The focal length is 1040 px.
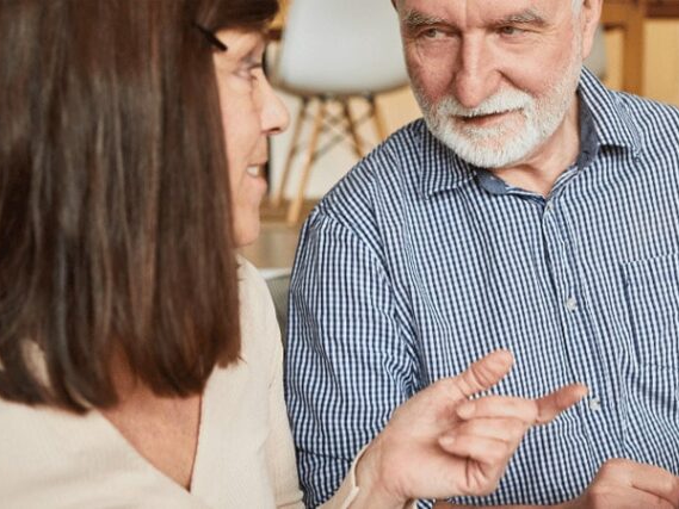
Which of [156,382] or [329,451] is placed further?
[329,451]

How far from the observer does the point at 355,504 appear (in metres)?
0.99

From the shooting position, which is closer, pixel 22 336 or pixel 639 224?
pixel 22 336

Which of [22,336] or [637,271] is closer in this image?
[22,336]

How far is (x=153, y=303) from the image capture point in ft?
2.75

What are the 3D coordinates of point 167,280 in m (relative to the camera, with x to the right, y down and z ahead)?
(-0.14, 0.02, 0.84)

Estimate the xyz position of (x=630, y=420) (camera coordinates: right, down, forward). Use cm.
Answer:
(37, 21, 132)

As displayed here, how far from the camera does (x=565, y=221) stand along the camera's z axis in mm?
1361

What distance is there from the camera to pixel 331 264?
1.33m

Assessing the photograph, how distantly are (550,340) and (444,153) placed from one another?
0.29m

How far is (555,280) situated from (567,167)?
0.17m

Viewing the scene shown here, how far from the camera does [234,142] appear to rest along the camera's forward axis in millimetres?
887

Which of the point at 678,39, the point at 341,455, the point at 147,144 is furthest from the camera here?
the point at 678,39

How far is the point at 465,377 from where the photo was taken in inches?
35.9

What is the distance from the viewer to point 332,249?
1.34 meters

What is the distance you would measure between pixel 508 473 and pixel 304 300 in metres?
0.34

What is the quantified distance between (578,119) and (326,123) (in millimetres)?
3350

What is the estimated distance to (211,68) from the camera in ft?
2.73

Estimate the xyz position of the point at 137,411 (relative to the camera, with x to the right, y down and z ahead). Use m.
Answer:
(-0.18, 0.14, 0.92)

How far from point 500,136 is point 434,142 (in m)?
0.13

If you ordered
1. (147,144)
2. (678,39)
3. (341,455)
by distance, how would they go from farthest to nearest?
(678,39), (341,455), (147,144)

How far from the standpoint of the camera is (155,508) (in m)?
0.88

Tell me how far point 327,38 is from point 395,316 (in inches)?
72.9
